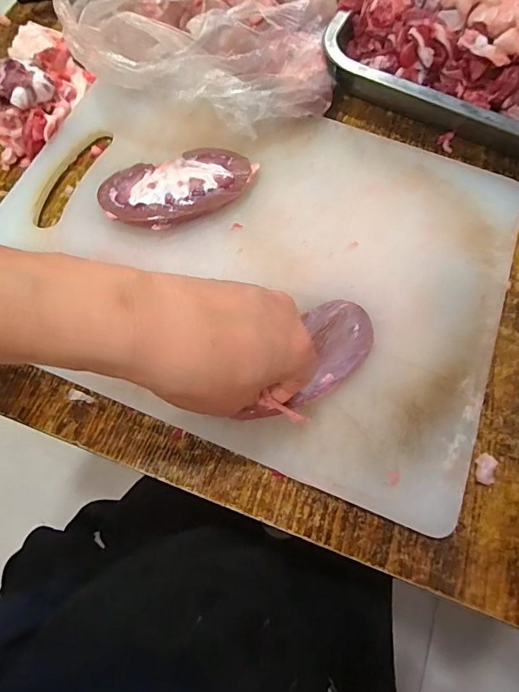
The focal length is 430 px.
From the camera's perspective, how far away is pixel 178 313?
182 mm

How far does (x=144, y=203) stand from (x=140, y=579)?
1.104 feet

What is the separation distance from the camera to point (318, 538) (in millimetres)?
284

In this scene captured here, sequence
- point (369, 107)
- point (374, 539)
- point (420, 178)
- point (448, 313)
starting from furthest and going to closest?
point (369, 107), point (420, 178), point (448, 313), point (374, 539)

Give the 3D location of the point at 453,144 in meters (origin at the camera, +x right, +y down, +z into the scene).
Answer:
(0.177, -0.184, 0.378)

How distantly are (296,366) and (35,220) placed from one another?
0.255 meters

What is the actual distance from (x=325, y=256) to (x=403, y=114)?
0.179 metres

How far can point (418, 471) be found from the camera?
28.6cm

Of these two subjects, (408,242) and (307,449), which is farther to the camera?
(408,242)

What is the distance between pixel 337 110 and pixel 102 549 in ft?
1.620

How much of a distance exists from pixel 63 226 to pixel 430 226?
291 mm

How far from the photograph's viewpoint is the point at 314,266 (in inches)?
13.05

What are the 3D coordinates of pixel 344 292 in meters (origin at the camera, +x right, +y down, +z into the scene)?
(0.065, -0.041, 0.326)

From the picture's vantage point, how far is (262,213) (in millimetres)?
340

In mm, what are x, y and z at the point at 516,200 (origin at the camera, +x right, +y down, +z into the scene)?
(214, -121, 348)

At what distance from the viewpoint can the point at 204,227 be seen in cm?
33.1

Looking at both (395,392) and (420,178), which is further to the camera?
(420,178)

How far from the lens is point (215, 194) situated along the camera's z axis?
32.9 centimetres

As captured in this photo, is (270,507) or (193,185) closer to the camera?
(270,507)

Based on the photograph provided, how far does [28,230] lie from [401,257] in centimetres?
29.1

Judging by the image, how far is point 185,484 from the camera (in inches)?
11.50

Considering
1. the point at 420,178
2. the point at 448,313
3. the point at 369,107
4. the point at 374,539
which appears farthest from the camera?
the point at 369,107

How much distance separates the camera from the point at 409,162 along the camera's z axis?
35.6 cm
